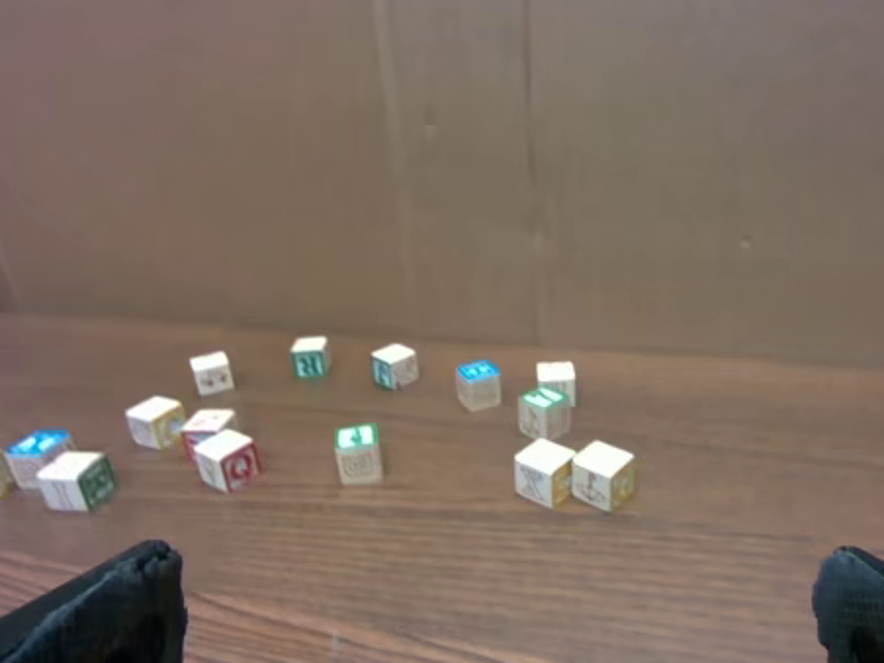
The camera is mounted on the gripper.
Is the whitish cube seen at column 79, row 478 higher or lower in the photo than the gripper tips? In the photo, the whitish cube seen at column 79, row 478 appears higher than the gripper tips.
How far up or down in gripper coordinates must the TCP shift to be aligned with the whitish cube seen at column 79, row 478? You'd move 7 inches down.
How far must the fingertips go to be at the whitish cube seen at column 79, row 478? Looks like 17 inches.
